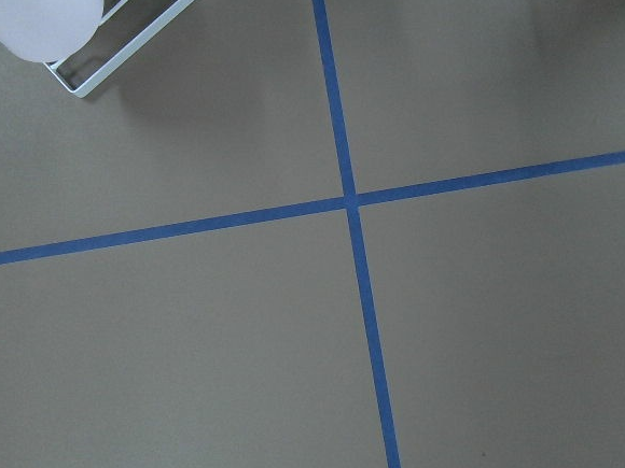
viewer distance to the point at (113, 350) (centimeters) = 40.9
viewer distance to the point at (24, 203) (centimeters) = 41.3
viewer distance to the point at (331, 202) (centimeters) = 40.7
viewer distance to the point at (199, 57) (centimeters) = 41.2
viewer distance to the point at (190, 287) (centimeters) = 40.8
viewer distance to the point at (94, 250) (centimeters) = 41.1
